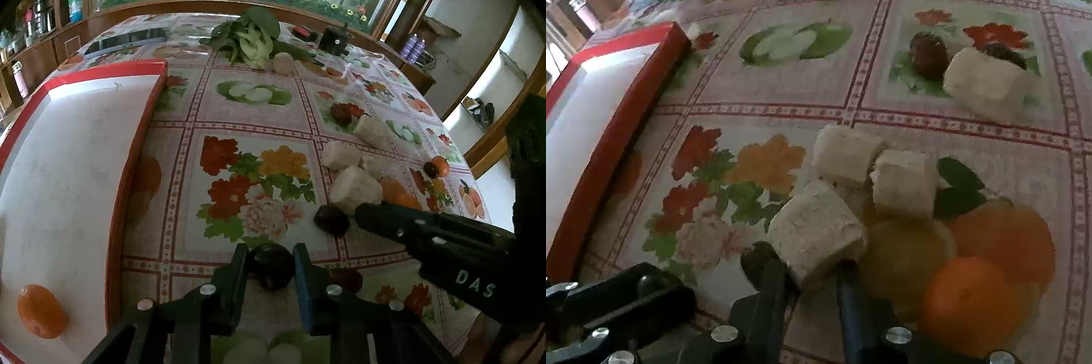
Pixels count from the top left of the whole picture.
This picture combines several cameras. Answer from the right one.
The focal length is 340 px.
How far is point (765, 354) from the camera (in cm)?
7.4
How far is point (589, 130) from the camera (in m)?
0.265
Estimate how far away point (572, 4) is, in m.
1.037
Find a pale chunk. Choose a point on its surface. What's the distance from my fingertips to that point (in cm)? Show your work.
Where the fingertips would meet: at (810, 275), depth ≈ 12.9 cm
Pale chunk: at (819, 237), depth ≈ 12.0 cm
Forward = object depth - fingertip depth = 12.0 - 12.9 = -0.9 cm
Right of the fingertips ≈ 0.3 cm
Down from the fingertips ≈ -1.7 cm
Straight-line distance = √(forward² + right² + down²) = √((-0.9)² + 0.3² + (-1.7)²) = 1.9 cm
